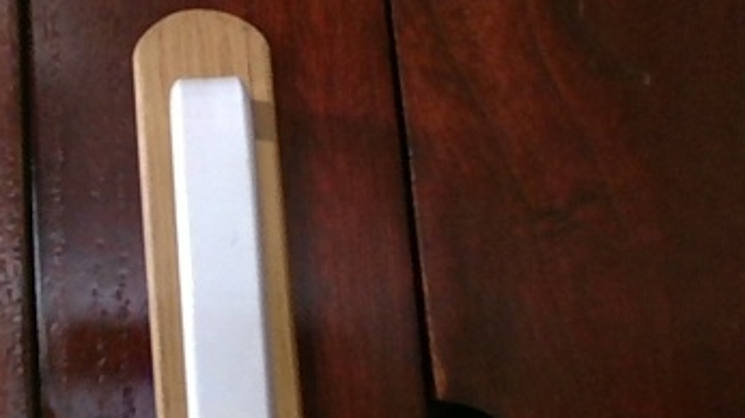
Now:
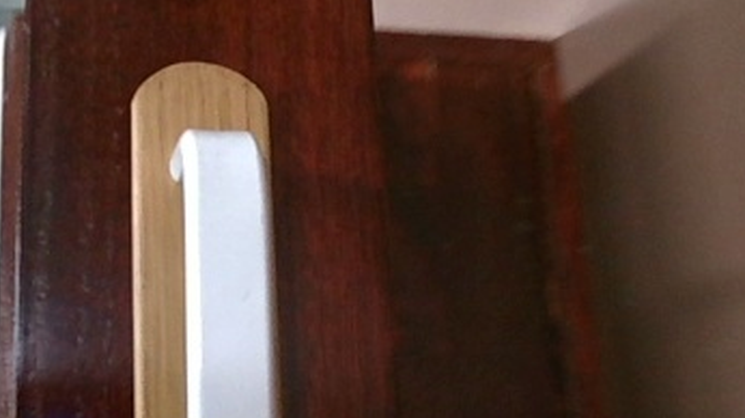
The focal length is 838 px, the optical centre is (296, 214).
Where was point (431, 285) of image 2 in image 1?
[624, 142]
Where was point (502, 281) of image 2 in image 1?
[735, 131]
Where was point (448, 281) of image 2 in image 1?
[651, 134]
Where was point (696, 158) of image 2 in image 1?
out of view
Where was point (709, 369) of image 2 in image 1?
out of view
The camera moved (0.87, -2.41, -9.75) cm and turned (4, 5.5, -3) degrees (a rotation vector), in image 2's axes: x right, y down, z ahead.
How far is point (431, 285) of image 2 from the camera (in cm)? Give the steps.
Match in image 1: (624, 142)
Lens distortion: small
Corrected for the turn = (624, 142) rotated by (-4, -5.5, 3) degrees = (535, 217)
Disparity in x = 535 - 431 = 104 px
Pixels from centre = 535 - 296 = 239 px
Depth = (focal length · move right - pixels from centre · move ahead) / disparity = (838 · 0.87 - 239 · (-9.75)) / 104 = (729.06 - (-2330.25)) / 104 = 3059.31 / 104 = 29.4 cm
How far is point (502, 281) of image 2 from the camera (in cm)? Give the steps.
Match in image 1: (735, 131)
Lens distortion: small
Corrected for the turn = (735, 131) rotated by (-4, -5.5, 3) degrees = (638, 212)
Disparity in x = 638 - 502 = 136 px
Pixels from centre = 638 - 296 = 342 px
Depth = (focal length · move right - pixels from centre · move ahead) / disparity = (838 · 0.87 - 342 · (-9.75)) / 136 = (729.06 - (-3334.5)) / 136 = 4063.56 / 136 = 29.9 cm
